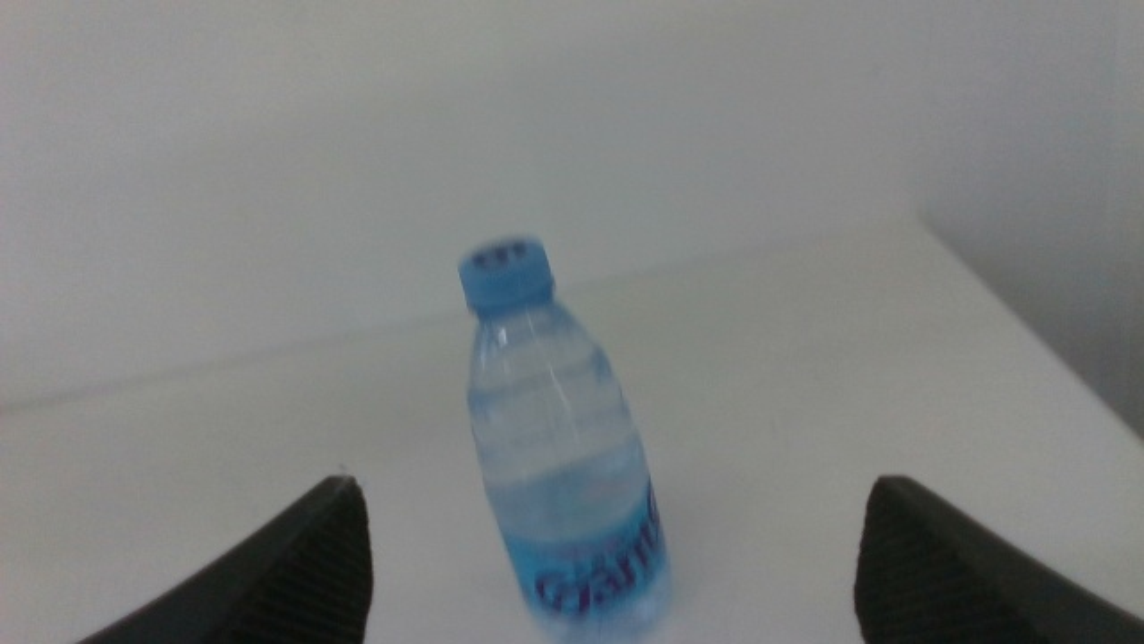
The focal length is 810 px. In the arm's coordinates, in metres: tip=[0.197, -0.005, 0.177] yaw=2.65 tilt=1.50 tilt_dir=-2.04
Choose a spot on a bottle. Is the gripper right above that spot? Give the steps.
Bottle: at (562, 457)
Where the gripper would land: below the image
Error right in the image ≈ -0.030 m
Error up in the image ≈ 0.152 m
Image right, in the arm's axes = (cos(yaw), sin(yaw)) = (cos(2.65), sin(2.65)) = (-0.882, 0.472)
Image up, in the arm's axes = (-sin(yaw), cos(yaw)) = (-0.472, -0.882)
Move = error right · image right + error up · image up = -0.030 · (-0.882, 0.472) + 0.152 · (-0.472, -0.882) = (-0.045, -0.148) m
Goal = tip + move = (0.197, -0.005) + (-0.045, -0.148) = (0.152, -0.153) m
Distance to move = √((-0.045)² + (-0.148)²) = 0.155 m
Lined up (within 0.02 m)? 0.155 ≥ 0.02, so no
